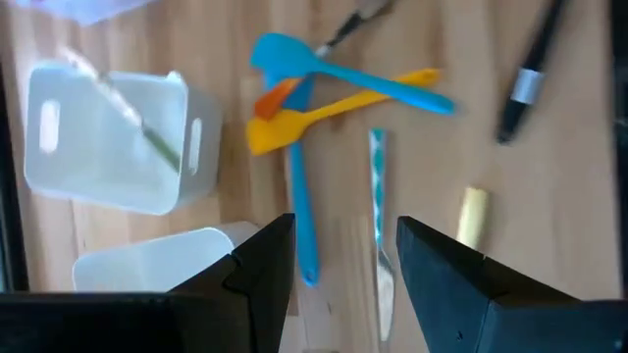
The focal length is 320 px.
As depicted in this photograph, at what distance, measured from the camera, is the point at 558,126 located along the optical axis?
299 mm

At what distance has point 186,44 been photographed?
1.251 feet

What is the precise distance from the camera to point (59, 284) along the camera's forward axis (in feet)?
1.459

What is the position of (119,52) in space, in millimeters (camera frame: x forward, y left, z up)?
(403, 252, 163)

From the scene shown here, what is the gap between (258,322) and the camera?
68 millimetres

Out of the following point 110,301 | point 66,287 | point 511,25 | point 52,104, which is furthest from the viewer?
point 66,287

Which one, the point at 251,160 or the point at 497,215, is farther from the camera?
the point at 251,160

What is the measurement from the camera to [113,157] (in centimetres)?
41.3

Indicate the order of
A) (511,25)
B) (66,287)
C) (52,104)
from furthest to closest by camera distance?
(66,287) → (52,104) → (511,25)

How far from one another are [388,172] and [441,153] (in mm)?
56

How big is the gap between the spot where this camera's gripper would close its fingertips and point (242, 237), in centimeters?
23.5

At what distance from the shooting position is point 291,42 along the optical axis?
12.74 inches

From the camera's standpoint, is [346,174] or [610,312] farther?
[346,174]

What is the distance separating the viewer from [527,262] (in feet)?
1.024

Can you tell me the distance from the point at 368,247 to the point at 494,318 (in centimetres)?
29.5

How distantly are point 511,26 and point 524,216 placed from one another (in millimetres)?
184

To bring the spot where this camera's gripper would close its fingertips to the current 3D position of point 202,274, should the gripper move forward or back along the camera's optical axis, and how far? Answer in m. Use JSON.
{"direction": "back", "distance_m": 0.042}

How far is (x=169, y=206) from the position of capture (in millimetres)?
318

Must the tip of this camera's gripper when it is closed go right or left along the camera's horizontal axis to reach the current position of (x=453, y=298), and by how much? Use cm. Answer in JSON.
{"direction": "right", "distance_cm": 2.0}

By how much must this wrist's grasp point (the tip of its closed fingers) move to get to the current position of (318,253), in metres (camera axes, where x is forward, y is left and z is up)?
(0.249, 0.008, -0.065)

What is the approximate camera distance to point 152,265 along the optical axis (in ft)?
1.326

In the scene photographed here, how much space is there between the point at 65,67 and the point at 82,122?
7.3 cm

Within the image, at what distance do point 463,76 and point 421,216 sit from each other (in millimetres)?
147

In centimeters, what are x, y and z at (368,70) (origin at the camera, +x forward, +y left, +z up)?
(33.6, -5.5, 11.6)

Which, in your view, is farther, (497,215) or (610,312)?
(497,215)

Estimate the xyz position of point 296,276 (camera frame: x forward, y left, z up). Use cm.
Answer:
(36.7, 2.2, -11.2)

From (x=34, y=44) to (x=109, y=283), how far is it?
345mm
